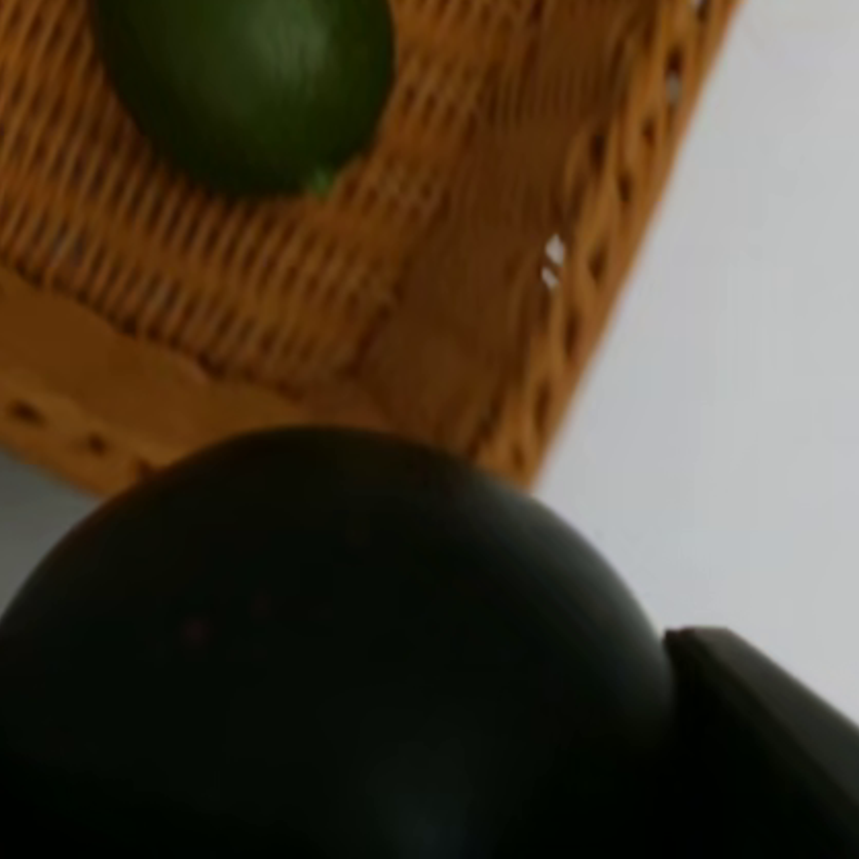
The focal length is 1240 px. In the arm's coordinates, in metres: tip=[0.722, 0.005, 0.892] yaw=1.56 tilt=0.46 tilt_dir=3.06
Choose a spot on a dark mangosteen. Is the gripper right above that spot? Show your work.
Dark mangosteen: pixel (319, 636)
Going straight down, the gripper lands at: (312, 677)
Gap right in the picture: about -0.001 m
Gap up in the picture: about 0.011 m
Picture right, in the arm's axes = (cos(yaw), sin(yaw)) = (cos(1.56), sin(1.56)) = (0.011, 1.000)
Picture up, in the arm's axes = (-sin(yaw), cos(yaw)) = (-1.000, 0.011)
Move = gap right * picture right + gap up * picture up = -0.001 * (0.011, 1.000) + 0.011 * (-1.000, 0.011) = (-0.011, -0.001) m
Target = tip + move = (0.722, 0.005) + (-0.011, -0.001) = (0.711, 0.004) m
Distance to move = sqrt((-0.011)^2 + (-0.001)^2) = 0.011 m
Lined up (within 0.02 m)? 0.011 < 0.02, so yes
